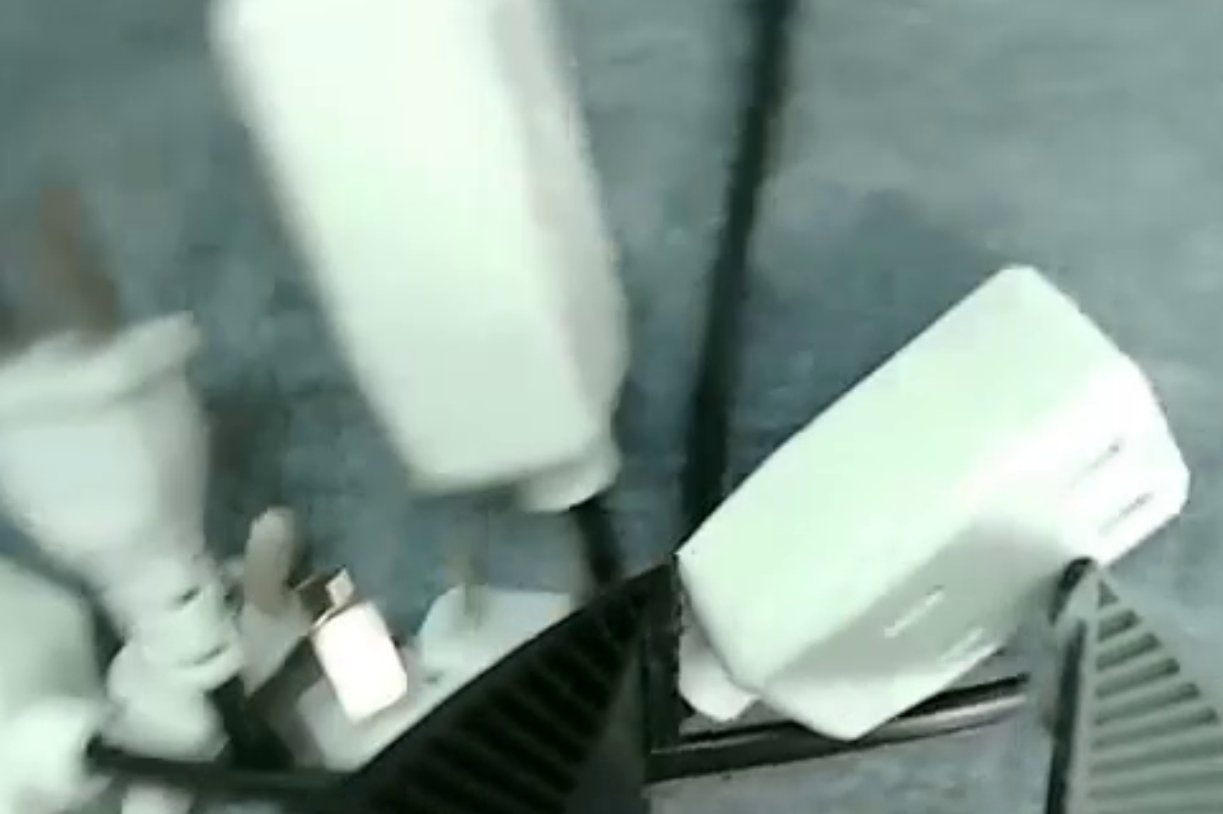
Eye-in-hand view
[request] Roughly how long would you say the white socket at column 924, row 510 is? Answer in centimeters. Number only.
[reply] 5.6
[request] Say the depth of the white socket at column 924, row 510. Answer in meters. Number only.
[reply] 0.103
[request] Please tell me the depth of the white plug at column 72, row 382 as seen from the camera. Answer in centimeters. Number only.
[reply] 10.3
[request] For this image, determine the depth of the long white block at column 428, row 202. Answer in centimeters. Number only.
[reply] 9.6
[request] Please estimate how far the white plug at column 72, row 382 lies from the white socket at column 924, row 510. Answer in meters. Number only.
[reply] 0.077
